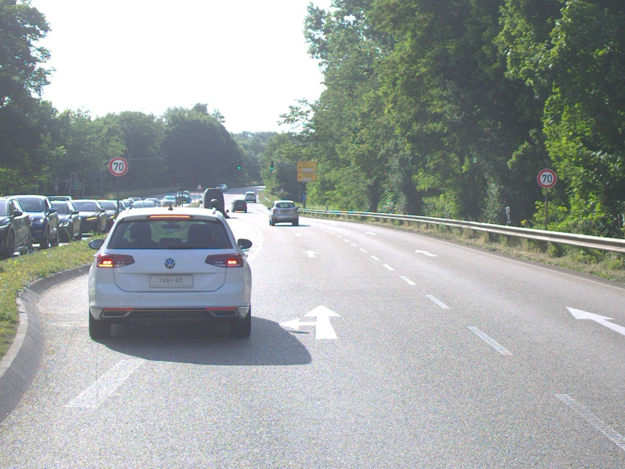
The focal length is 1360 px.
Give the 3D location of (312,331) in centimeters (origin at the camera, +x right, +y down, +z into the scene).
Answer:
(-1, 114, 1596)

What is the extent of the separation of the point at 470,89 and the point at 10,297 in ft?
131

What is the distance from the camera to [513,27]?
5218 centimetres

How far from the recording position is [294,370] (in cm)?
1217

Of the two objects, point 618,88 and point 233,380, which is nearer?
point 233,380

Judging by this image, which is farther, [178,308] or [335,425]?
[178,308]

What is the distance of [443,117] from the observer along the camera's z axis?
221 feet

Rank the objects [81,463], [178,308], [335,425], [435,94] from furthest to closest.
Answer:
[435,94] > [178,308] > [335,425] > [81,463]

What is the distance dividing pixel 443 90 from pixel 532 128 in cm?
771

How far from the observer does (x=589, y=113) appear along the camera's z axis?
143 feet

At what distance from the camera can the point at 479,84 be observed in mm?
55180

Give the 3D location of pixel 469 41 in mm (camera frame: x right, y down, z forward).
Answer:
(6329, -7751, 54803)

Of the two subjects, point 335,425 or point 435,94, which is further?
point 435,94

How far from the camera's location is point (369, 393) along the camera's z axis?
35.6 feet

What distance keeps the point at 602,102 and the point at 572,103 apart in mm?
3107

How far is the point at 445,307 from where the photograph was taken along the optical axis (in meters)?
19.4

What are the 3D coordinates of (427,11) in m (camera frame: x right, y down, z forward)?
(4.91, -9.47, 58.03)

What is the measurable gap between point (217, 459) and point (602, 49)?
33.5 meters

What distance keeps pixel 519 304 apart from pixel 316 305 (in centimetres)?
310

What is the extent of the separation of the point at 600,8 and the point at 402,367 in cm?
2803

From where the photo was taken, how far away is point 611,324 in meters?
17.1

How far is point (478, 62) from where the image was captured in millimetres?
55629

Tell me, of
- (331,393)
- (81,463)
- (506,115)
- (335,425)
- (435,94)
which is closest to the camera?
(81,463)
